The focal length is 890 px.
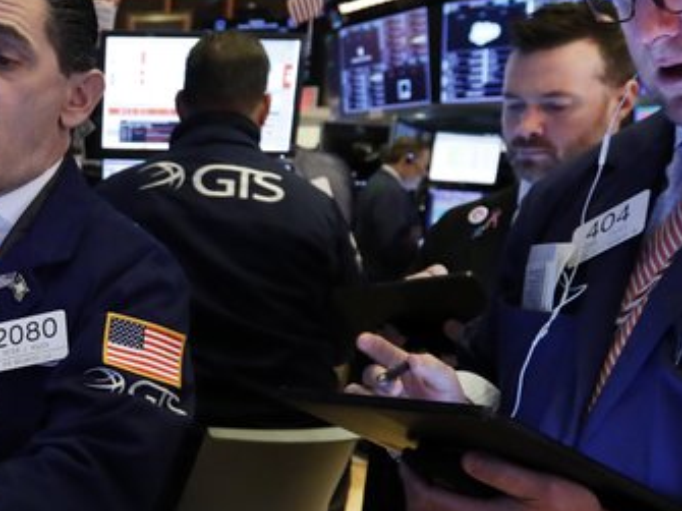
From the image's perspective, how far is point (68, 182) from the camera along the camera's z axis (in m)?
1.40

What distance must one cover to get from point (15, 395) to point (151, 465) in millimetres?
221

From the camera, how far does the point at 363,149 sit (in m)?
6.87

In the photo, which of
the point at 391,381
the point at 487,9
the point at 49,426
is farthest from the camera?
the point at 487,9

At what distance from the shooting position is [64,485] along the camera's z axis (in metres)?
1.07

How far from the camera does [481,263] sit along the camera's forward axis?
106 inches

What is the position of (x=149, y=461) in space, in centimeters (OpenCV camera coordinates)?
(-26, 28, 117)

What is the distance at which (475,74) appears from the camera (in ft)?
16.8

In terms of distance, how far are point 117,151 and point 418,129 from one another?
3202 millimetres

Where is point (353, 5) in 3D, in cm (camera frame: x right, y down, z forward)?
(5, -151, 570)

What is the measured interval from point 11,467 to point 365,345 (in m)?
0.51

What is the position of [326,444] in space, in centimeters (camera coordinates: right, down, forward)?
(-3, 42, 196)

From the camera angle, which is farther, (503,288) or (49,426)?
(503,288)

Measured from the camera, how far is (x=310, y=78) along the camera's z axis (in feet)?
35.6

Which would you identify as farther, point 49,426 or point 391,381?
point 391,381

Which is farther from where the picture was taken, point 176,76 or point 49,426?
point 176,76

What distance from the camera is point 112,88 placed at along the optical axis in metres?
3.25

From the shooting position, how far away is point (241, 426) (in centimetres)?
219

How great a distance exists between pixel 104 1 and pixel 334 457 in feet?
7.88

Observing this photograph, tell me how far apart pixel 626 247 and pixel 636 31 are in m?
0.28

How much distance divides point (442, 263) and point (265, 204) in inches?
32.0

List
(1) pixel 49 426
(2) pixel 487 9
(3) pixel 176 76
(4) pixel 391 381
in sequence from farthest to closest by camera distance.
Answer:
(2) pixel 487 9 > (3) pixel 176 76 > (4) pixel 391 381 > (1) pixel 49 426

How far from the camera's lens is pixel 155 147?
3.31m
